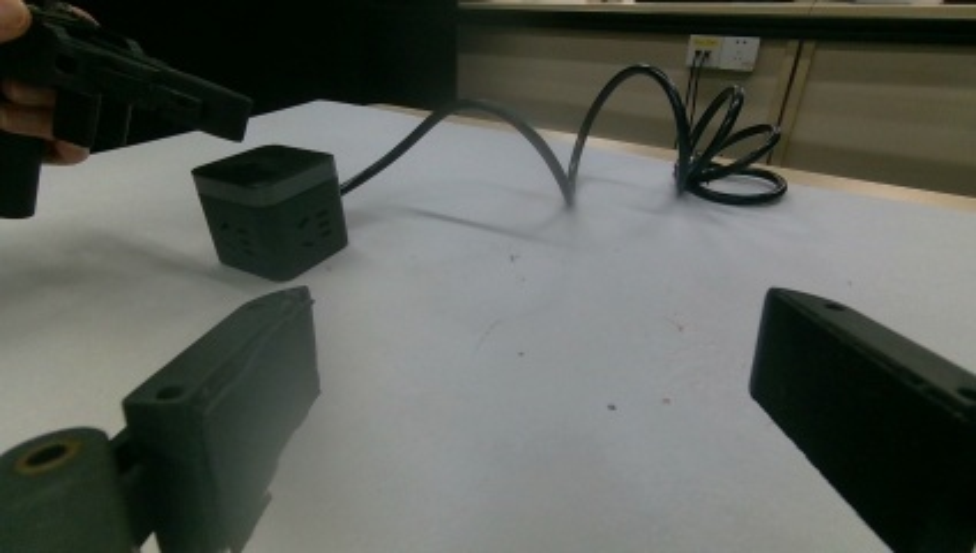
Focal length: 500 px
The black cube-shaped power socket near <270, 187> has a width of 7.4cm.
